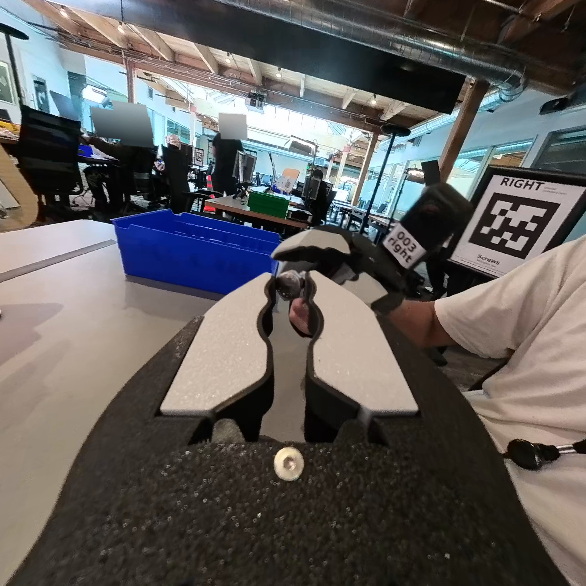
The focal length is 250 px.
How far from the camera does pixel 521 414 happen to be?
335 mm

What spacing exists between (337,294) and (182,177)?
2.621m

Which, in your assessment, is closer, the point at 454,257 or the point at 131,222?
the point at 131,222

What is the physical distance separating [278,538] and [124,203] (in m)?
4.303

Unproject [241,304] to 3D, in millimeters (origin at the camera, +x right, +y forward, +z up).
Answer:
(-21, 101, -5)

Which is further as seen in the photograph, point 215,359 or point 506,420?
point 506,420

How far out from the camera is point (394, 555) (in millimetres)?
38

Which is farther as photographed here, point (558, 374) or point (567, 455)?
point (558, 374)

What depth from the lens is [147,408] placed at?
6.3 cm

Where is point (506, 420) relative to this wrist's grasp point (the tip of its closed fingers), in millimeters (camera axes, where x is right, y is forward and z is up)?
(304, 205, -189)

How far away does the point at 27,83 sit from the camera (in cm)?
467.2

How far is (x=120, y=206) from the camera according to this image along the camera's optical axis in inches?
136.22

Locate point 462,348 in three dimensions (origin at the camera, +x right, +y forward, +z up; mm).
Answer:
(1466, 2129, -482)

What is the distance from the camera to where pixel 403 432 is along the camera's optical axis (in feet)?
0.190

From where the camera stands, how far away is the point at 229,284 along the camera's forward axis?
474 mm

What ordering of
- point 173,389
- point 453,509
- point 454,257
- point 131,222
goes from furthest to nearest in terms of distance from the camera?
point 454,257 → point 131,222 → point 173,389 → point 453,509

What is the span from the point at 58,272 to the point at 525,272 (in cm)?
76.0

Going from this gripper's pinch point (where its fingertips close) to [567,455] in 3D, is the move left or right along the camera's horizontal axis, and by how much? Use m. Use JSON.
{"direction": "right", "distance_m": 0.309}

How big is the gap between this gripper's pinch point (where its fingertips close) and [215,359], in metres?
0.077

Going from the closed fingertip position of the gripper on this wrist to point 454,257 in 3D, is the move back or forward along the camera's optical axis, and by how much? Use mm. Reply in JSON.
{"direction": "forward", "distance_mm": 672}

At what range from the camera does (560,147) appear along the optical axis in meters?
3.348

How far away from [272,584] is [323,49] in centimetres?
461.8

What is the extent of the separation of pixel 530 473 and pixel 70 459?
0.471m

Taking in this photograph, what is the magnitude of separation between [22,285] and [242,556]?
525 mm

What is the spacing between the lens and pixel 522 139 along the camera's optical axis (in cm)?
368.4

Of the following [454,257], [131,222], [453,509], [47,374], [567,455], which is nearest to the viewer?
[453,509]

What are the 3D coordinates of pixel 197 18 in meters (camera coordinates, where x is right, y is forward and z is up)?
(-1.251, 3.205, 3.575)
